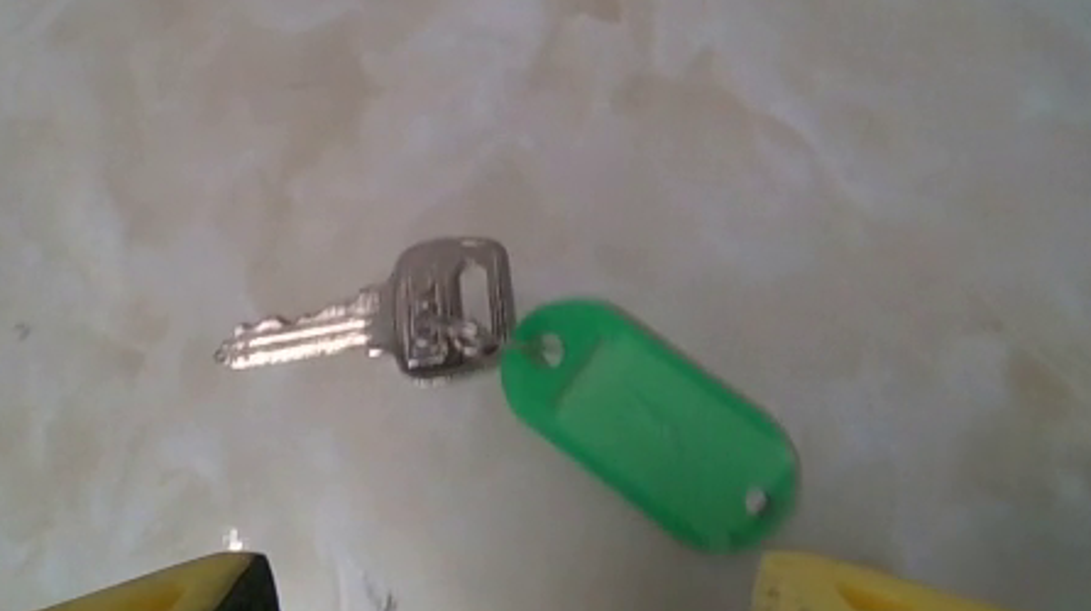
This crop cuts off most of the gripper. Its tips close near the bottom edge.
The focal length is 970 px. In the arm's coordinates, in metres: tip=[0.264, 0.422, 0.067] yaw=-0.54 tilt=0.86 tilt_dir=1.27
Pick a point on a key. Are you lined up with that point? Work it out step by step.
Key: at (421, 314)
Where the gripper would land if lowered straight down: (604, 608)
Error right in the image ≈ -0.029 m
Error up in the image ≈ 0.047 m
Image right, in the arm's axes = (cos(yaw), sin(yaw)) = (cos(-0.54), sin(-0.54)) = (0.858, -0.514)
Image up, in the arm's axes = (-sin(yaw), cos(yaw)) = (0.514, 0.858)
Move = error right × image right + error up × image up = -0.029 × (0.858, -0.514) + 0.047 × (0.514, 0.858) = (-0.001, 0.055) m
Goal = tip + move = (0.264, 0.422) + (-0.001, 0.055) = (0.263, 0.477) m
Distance to move = √((-0.001)² + 0.055²) = 0.055 m
Lined up (within 0.02 m)? 0.055 ≥ 0.02, so no
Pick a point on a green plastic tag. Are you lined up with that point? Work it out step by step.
Green plastic tag: at (688, 448)
Where the gripper would land if lowered straight down: (604, 608)
Error right in the image ≈ 0.014 m
Error up in the image ≈ 0.022 m
Image right, in the arm's axes = (cos(yaw), sin(yaw)) = (cos(-0.54), sin(-0.54)) = (0.858, -0.514)
Image up, in the arm's axes = (-sin(yaw), cos(yaw)) = (0.514, 0.858)
Move = error right × image right + error up × image up = 0.014 × (0.858, -0.514) + 0.022 × (0.514, 0.858) = (0.023, 0.012) m
Goal = tip + move = (0.264, 0.422) + (0.023, 0.012) = (0.287, 0.434) m
Distance to move = √(0.023² + 0.012²) = 0.026 m
Lined up (within 0.02 m)? 0.026 ≥ 0.02, so no
